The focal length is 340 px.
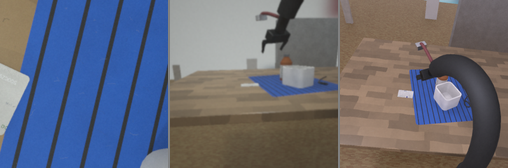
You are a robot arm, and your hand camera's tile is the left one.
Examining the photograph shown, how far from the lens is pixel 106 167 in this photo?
295 mm

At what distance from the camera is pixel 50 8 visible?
0.293 m

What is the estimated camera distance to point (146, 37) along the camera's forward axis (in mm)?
300

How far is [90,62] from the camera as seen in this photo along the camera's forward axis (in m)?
0.295

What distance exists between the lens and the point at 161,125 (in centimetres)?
30.0

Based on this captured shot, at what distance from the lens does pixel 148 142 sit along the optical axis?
0.299m

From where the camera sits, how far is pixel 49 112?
291mm

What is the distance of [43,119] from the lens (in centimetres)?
29.1
